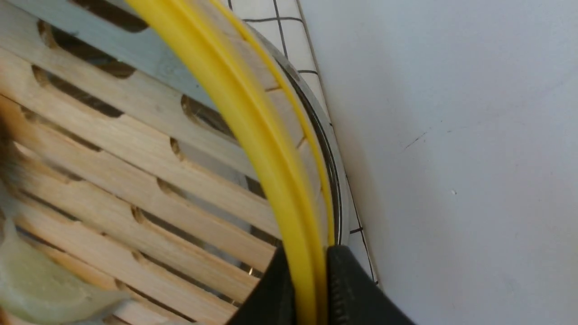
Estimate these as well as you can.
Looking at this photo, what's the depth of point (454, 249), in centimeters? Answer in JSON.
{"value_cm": 28.4}
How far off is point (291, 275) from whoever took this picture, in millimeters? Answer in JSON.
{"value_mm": 88}
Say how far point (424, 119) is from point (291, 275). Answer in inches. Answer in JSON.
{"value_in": 8.6}
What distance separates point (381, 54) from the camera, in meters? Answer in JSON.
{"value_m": 0.301}
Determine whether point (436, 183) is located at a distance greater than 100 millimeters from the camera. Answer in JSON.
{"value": true}
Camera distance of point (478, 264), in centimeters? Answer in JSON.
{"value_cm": 26.5}
